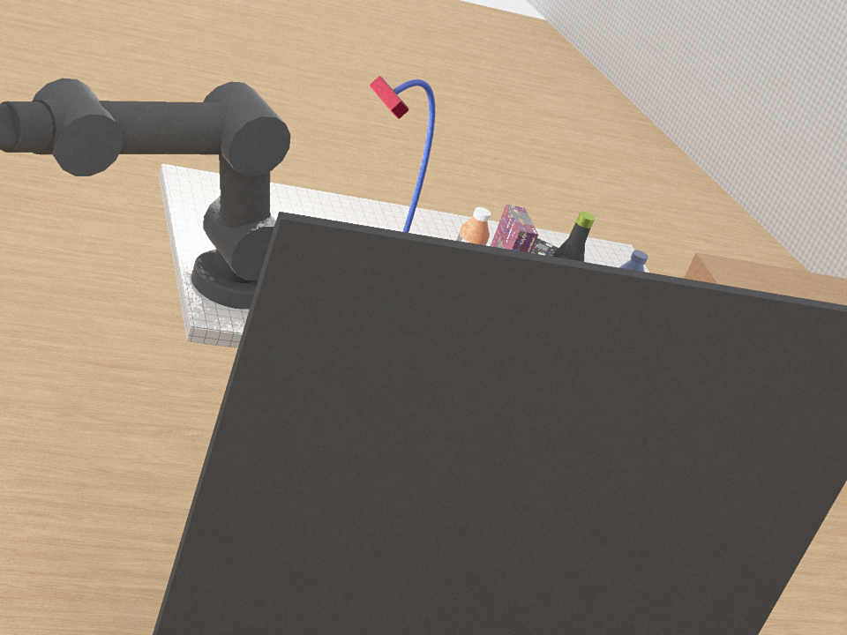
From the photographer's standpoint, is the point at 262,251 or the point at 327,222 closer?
the point at 327,222

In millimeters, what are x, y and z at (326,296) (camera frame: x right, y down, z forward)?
(-129, -28, 1960)

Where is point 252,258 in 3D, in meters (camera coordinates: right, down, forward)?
(-0.277, -0.095, 2.398)

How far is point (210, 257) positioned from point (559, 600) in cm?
80.9

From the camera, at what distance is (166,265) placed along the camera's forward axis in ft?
14.011

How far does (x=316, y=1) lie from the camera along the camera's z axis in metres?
6.594

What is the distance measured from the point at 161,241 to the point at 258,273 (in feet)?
6.653

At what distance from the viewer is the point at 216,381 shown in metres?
3.858

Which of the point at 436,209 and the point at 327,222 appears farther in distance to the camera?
the point at 436,209

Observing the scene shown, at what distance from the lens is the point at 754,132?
603.7 cm

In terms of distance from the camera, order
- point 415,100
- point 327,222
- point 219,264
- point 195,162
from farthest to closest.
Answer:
point 415,100 > point 195,162 > point 219,264 > point 327,222

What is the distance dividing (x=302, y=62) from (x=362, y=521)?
397.8cm

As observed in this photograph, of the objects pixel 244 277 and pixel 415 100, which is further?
pixel 415 100

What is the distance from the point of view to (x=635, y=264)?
8.880 feet

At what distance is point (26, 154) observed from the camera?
4570mm

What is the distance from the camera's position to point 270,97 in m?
5.530

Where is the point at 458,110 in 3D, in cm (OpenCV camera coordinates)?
(14.2, -84.2, 601.1)

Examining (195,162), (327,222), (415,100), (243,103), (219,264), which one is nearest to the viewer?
(327,222)

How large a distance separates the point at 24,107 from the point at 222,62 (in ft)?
11.911

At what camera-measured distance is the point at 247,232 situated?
7.754ft

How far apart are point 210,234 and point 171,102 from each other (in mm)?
265

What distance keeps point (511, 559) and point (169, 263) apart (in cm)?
222.4

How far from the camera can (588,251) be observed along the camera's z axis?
3052mm
